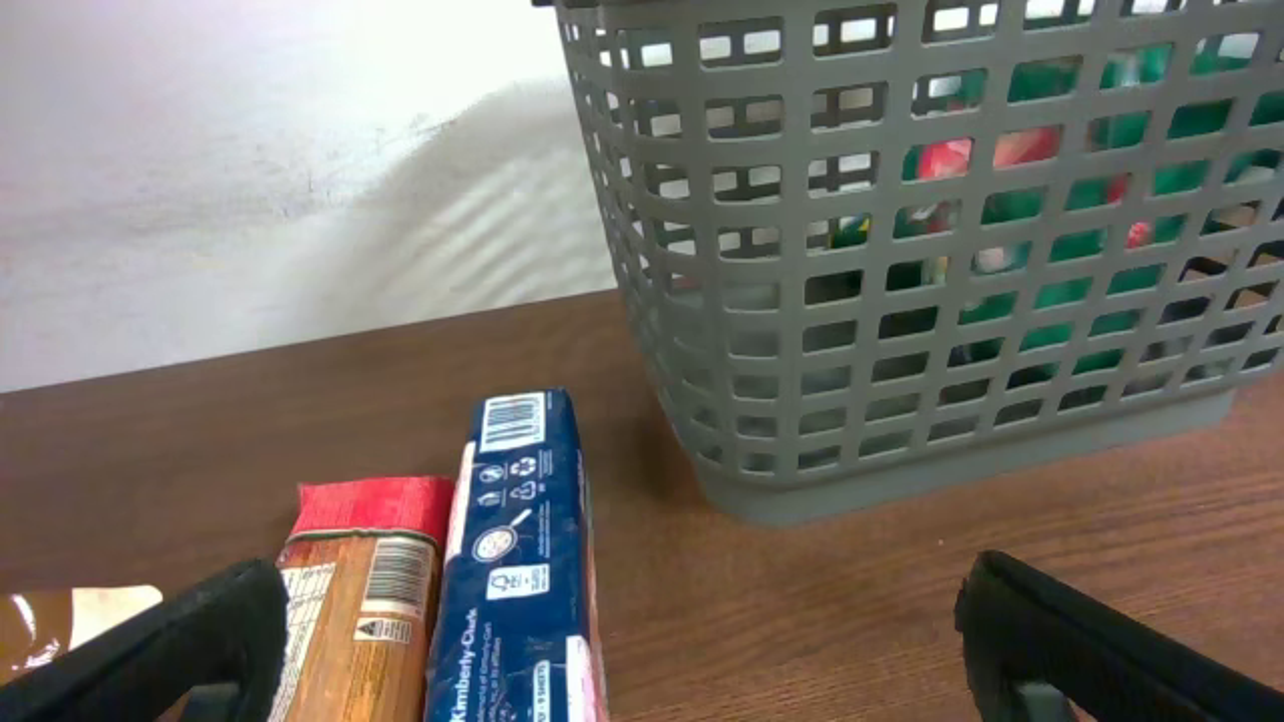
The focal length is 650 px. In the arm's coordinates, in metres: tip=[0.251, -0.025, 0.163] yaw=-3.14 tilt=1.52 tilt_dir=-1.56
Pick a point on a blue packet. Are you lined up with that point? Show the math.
Blue packet: at (514, 658)
Spot straight below the gripper: below the picture
Gap right in the picture ≈ -0.050 m
Gap up in the picture ≈ 0.066 m
Picture right, in the arm's axes = (cos(yaw), sin(yaw)) = (cos(-3.14), sin(-3.14)) = (-1.000, -0.002)
Picture up, in the arm's axes = (-sin(yaw), cos(yaw)) = (0.002, -1.000)
Move = gap right × picture right + gap up × picture up = -0.050 × (-1.000, -0.002) + 0.066 × (0.002, -1.000) = (0.050, -0.066) m
Target = tip + move = (0.251, -0.025) + (0.050, -0.066) = (0.301, -0.091) m
Length of the move = √(0.050² + (-0.066)²) = 0.083 m
Lined up (within 0.02 m)? 0.083 ≥ 0.02, so no
